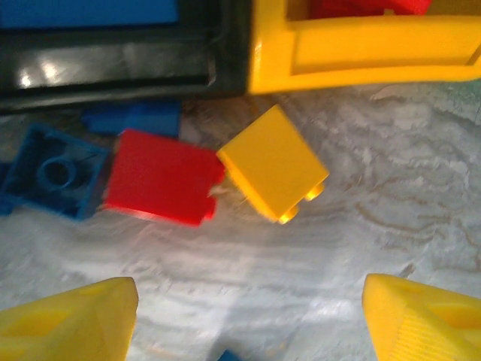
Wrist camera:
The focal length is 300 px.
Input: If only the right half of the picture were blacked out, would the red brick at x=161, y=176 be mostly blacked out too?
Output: No.
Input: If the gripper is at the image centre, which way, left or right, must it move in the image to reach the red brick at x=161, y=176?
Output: Left.
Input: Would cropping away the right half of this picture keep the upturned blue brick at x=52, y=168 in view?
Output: Yes.
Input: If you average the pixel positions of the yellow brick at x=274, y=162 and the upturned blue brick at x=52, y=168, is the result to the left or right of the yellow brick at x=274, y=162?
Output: Left.
